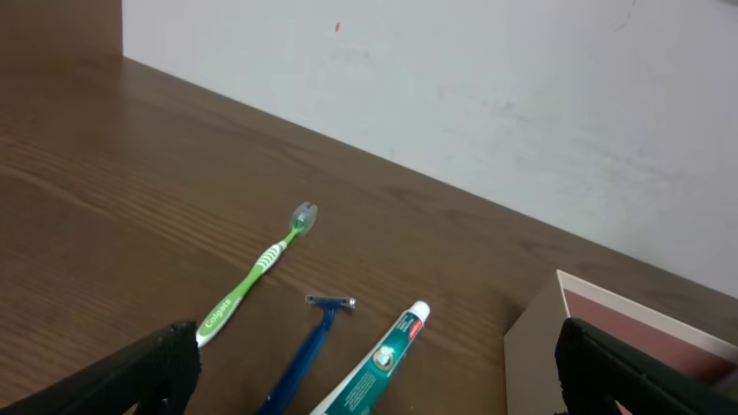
Q1. For my depth test, please say which of the spot at pixel x=368, y=346 and the spot at pixel x=567, y=330 is the farther object. Format: JSON
A1. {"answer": "spot at pixel x=368, y=346"}

Q2. Which is further into the scene, the spot at pixel x=47, y=155 or the spot at pixel x=547, y=307? Format: JSON
A2. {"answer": "spot at pixel x=47, y=155"}

Q3. Estimate depth: the spot at pixel x=325, y=302. [cm] Format: JSON
A3. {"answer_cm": 32.5}

Q4. Give me the depth of the spot at pixel x=384, y=264. [cm] Format: JSON
A4. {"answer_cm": 39.9}

Q5. Depth estimate for the spot at pixel x=528, y=249, please. [cm] Format: JSON
A5. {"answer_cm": 52.6}

